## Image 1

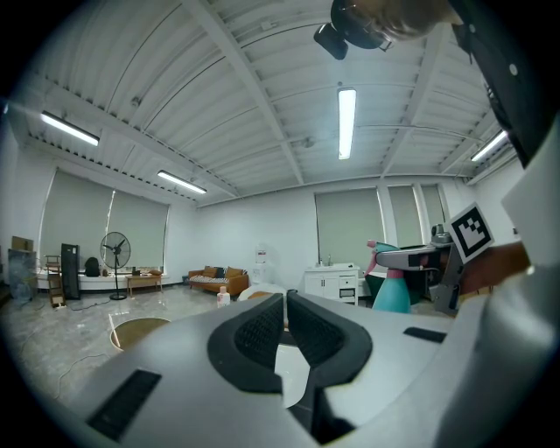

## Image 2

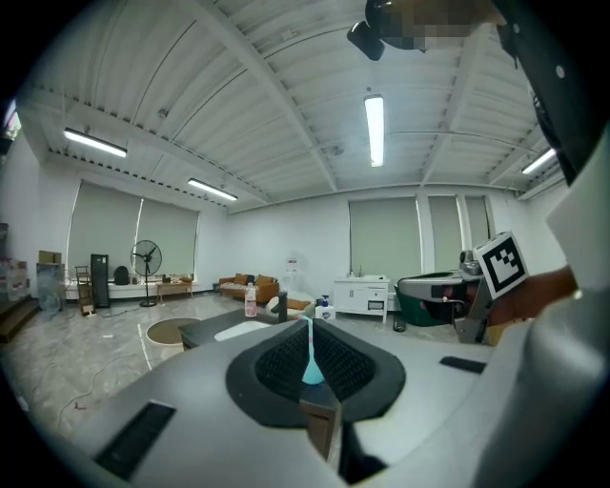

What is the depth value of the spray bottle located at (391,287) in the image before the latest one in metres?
0.17 m

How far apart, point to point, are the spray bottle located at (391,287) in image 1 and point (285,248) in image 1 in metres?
2.98 m

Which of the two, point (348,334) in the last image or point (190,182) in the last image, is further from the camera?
point (190,182) in the last image

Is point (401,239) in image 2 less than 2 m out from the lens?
no

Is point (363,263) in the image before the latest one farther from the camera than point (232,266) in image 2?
no

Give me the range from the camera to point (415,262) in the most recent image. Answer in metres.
2.62 m

